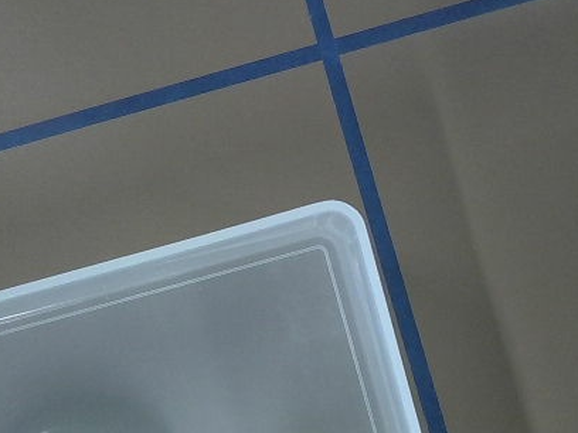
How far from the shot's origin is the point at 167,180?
379 mm

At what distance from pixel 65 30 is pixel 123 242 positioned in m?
0.128

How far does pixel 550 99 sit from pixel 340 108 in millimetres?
120

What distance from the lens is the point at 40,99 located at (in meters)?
0.384

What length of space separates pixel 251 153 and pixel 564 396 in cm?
22.4

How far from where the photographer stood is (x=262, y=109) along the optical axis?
1.246 ft

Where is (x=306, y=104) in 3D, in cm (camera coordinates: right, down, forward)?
(1.0, -6.5, 37.9)

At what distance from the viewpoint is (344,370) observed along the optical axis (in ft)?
1.208

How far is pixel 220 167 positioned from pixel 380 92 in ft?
0.332

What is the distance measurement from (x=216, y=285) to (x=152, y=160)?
0.080 m

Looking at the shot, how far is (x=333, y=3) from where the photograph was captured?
38.3cm

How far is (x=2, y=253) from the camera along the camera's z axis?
379 mm

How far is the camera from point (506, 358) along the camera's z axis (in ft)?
1.205

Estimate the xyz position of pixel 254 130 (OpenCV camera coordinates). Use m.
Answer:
(-0.020, -0.049, 0.379)

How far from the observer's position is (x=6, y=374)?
374 mm

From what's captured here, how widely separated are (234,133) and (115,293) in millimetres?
113

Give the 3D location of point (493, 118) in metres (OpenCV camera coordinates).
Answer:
(0.117, -0.056, 0.376)

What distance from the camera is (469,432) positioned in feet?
1.198
